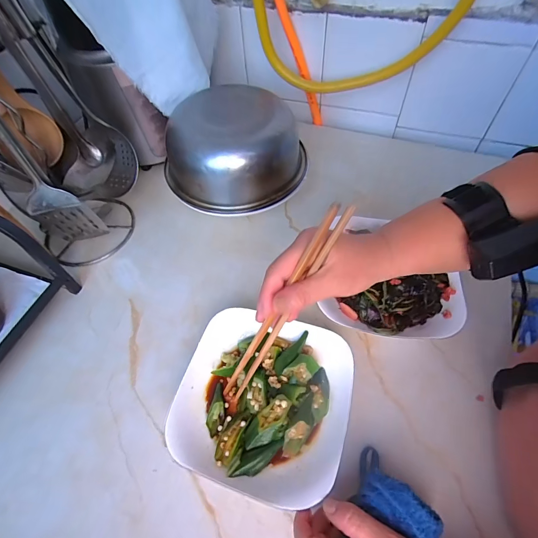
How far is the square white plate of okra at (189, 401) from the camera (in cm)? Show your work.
Opposite edges: (301, 321), (252, 499)
Actual size: about 20.2 cm
Apparent size = sqrt((301 - 252)^2 + (499 - 321)^2) = 185 px
Focal length: about 320 px
Depth = focal length * actual size / apparent size = 320 * 20.2 / 185 = 34.9 cm
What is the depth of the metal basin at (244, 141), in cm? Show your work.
Opposite edges: (165, 149), (305, 149)
Actual size: about 20.1 cm
Apparent size = 305 - 165 = 140 px
Depth = focal length * actual size / apparent size = 320 * 20.1 / 140 = 45.9 cm
